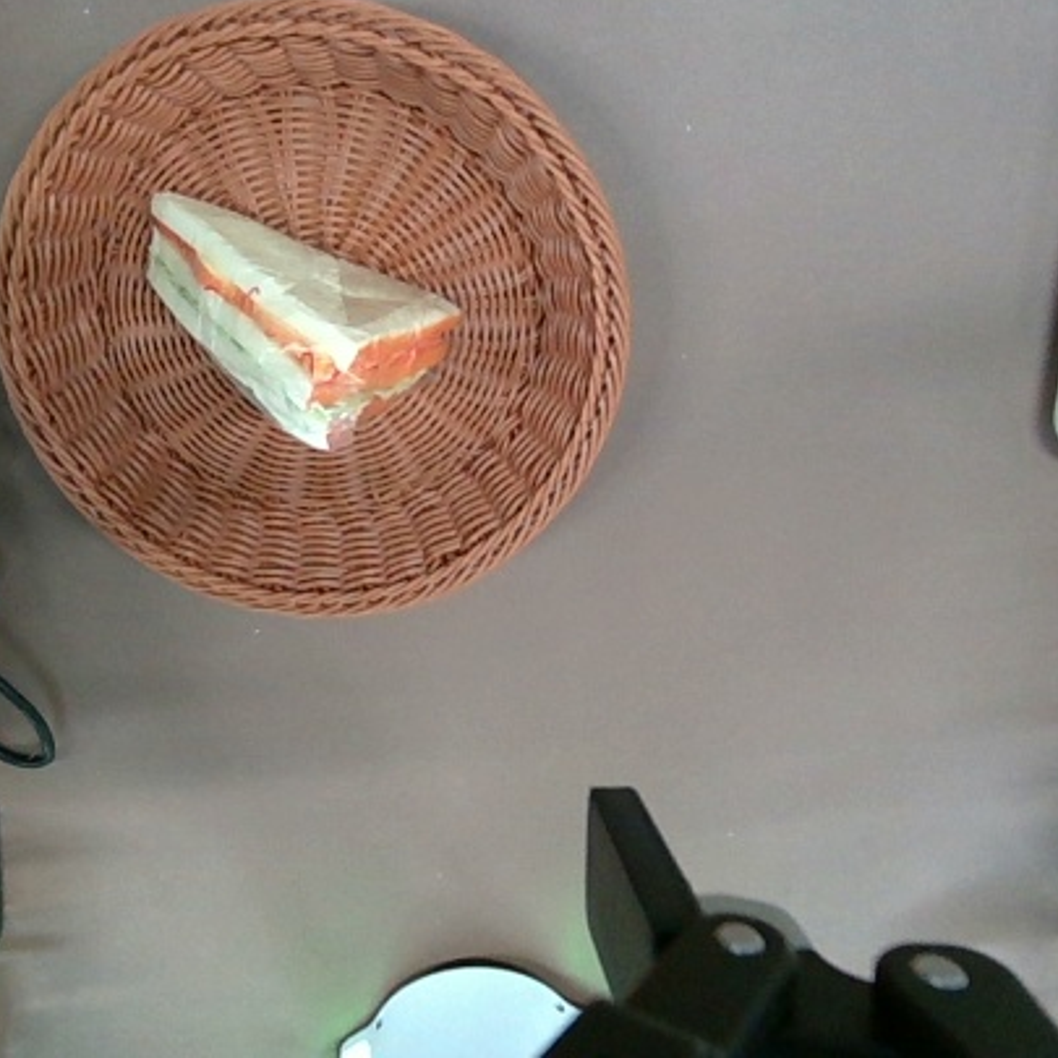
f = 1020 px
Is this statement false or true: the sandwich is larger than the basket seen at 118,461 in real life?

false

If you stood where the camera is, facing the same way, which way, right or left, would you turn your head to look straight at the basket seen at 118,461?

left

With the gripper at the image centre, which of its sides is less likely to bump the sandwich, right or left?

right

